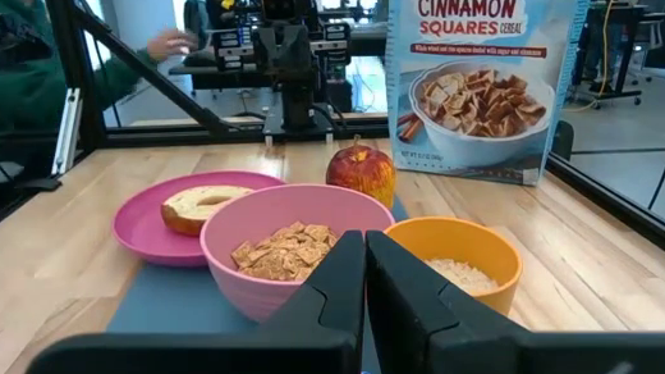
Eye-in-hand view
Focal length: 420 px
What depth does the camera see the point at 10,187 at? Measure in m. Digits only. 0.57
Between the point at 579,272 and the point at 629,190, which is nearer the lens? point at 579,272
What's the camera depth reading for the point at 606,51? Measure in m. Digits only. 3.99
Compare the depth of the point at 625,26 and the point at 500,178. Which is farther? point at 625,26
Under 7 meters from the camera, the point at 650,104? (Y/N) Y.
